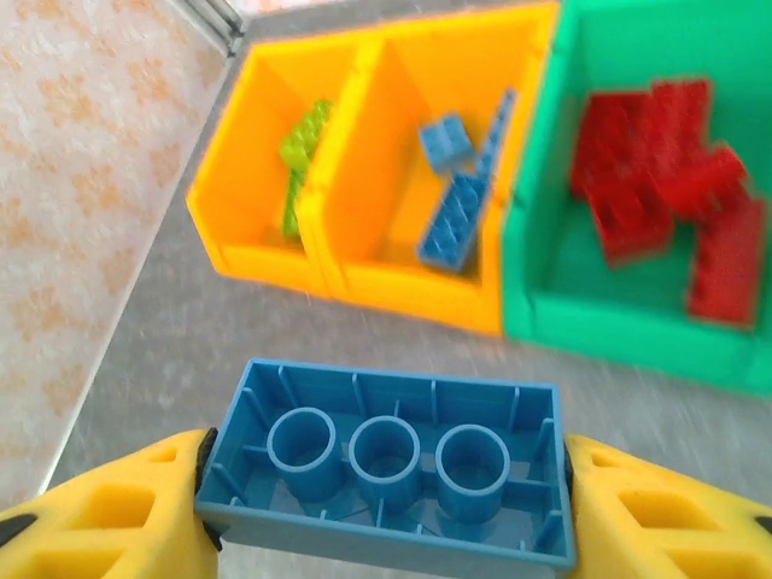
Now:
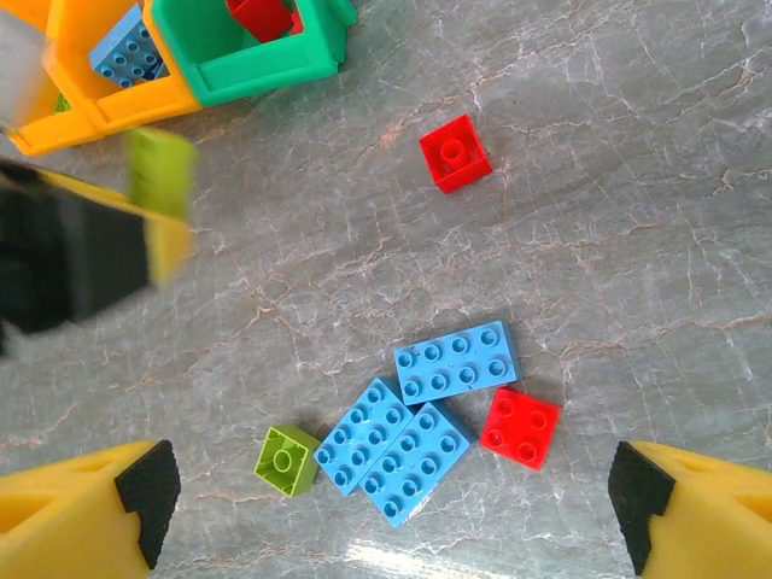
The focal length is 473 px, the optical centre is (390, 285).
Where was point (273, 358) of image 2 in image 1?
out of view
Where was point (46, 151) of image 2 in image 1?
[247, 281]
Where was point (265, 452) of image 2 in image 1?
out of view
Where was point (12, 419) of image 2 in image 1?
out of view
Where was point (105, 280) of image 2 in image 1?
out of view
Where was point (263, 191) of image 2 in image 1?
hidden
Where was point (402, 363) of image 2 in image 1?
out of view
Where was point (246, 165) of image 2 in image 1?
hidden
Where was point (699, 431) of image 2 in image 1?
out of view
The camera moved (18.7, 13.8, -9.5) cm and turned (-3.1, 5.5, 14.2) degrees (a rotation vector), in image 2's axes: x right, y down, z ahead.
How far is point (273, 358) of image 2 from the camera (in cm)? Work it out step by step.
In image 1: out of view, so can't triangulate
Depth by eye ≈ 32.8 cm
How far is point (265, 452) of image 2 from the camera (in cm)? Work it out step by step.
In image 1: out of view, so can't triangulate
Depth by eye ≈ 29.2 cm
